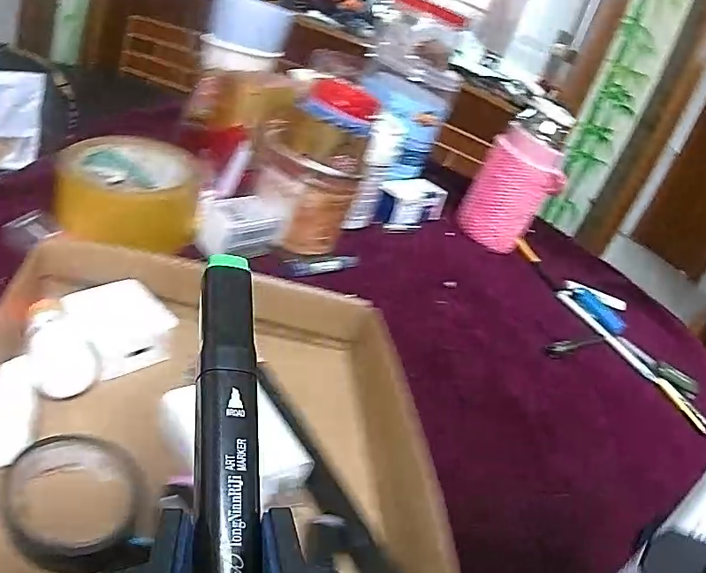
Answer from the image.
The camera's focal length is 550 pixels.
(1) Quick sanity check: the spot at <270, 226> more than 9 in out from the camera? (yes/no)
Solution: yes
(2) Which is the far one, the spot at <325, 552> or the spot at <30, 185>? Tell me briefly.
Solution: The spot at <30, 185>, it's more distant.
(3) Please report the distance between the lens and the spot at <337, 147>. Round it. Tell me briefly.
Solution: 15 in from the camera.
